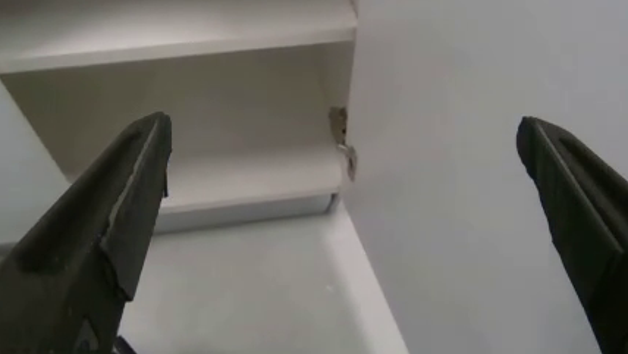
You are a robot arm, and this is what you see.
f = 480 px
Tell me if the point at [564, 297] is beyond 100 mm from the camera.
Yes.

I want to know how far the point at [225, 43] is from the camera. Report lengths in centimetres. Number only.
49.1

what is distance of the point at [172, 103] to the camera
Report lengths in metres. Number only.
0.775

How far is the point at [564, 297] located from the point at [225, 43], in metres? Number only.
0.379

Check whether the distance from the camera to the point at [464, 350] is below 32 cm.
No.

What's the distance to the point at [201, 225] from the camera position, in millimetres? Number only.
785

